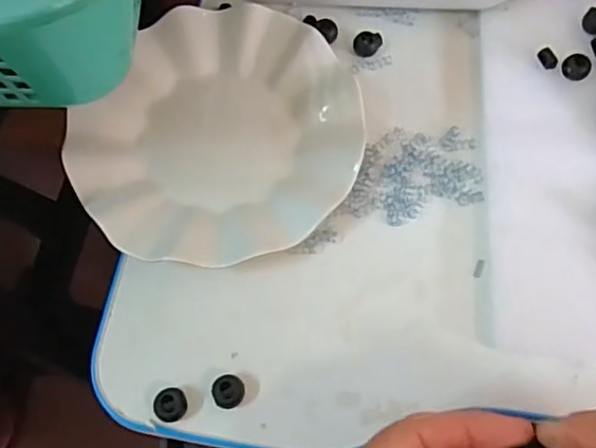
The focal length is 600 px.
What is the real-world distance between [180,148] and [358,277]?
142mm

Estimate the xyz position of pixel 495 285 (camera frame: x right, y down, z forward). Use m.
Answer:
(0.117, 0.037, 0.355)

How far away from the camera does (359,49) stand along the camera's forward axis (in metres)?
0.422

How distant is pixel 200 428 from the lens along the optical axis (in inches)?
12.75

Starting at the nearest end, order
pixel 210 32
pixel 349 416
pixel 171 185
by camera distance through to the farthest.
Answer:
pixel 349 416
pixel 171 185
pixel 210 32

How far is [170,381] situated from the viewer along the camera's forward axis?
1.097ft

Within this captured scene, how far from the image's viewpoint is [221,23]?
0.414 meters

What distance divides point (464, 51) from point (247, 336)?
25.3cm

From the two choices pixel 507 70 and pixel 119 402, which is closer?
pixel 119 402

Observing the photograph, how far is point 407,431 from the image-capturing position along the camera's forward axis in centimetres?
26.1

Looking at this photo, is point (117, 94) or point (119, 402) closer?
point (119, 402)

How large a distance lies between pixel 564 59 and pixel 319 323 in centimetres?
24.4

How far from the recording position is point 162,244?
1.140ft

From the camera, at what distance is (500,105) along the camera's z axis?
1.318 feet

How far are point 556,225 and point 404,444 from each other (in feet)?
0.595

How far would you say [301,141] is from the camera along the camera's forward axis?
39.0 centimetres

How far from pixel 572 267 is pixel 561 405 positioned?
80 millimetres

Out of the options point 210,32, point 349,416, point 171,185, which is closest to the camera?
point 349,416

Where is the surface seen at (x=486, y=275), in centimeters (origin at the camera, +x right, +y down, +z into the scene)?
(11.3, 3.1, 35.8)

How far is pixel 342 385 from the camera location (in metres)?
0.336

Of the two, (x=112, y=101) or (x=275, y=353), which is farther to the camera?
(x=112, y=101)

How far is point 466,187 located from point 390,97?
0.082 m

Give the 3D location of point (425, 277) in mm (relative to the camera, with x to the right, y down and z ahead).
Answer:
(76, 32, 360)
